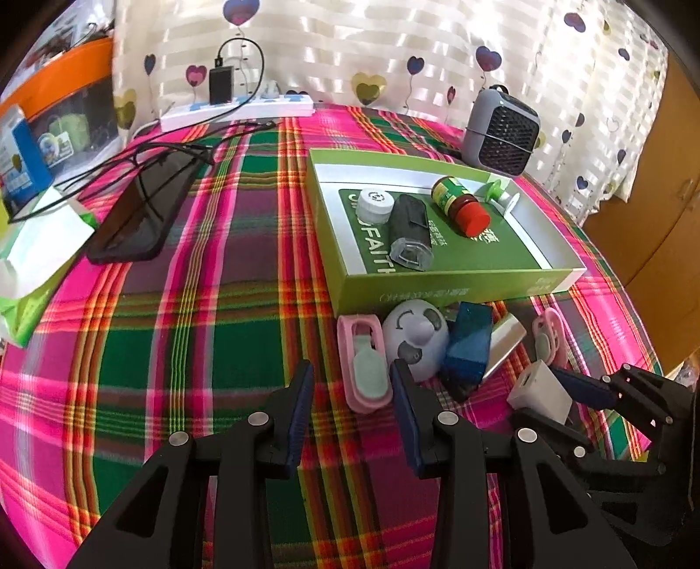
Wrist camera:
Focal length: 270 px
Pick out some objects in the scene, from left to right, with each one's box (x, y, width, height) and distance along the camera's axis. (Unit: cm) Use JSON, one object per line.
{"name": "black smartphone", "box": [86, 151, 121, 113], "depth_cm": 15.3}
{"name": "white power strip", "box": [161, 94, 154, 38], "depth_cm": 33.7}
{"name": "green cardboard box", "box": [307, 149, 279, 167], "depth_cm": 22.4}
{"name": "pink plastic clip", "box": [337, 315, 56, 99], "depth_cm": 12.4}
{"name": "white round container", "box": [356, 189, 38, 36], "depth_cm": 18.6}
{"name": "white panda toy", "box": [382, 299, 67, 84], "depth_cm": 12.7}
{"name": "blue box", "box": [441, 302, 52, 83], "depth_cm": 11.7}
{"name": "gray portable heater", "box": [462, 89, 78, 87], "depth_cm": 27.4}
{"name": "pink plastic clip", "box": [532, 307, 35, 61], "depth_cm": 14.6}

